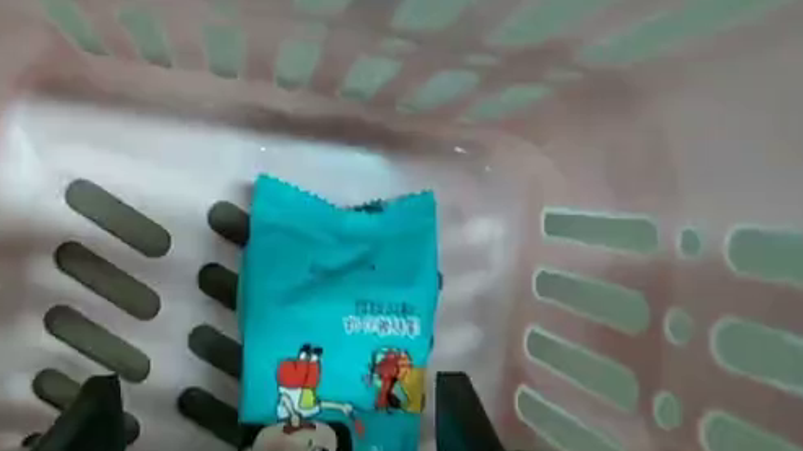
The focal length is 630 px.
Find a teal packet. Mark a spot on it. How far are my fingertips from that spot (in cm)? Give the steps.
Where the fingertips would meet: pixel (283, 386), depth ≈ 15.6 cm
Teal packet: pixel (339, 284), depth ≈ 15.8 cm
Forward = object depth − fingertip depth = 15.8 − 15.6 = 0.2 cm
Right of the fingertips ≈ 1.4 cm
Down from the fingertips ≈ -2.5 cm
Straight-line distance = √(forward² + right² + down²) = √(0.2² + 1.4² + (-2.5)²) = 2.9 cm
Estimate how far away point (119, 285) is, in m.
0.181
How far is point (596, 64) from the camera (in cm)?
11.1
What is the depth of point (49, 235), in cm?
17.9
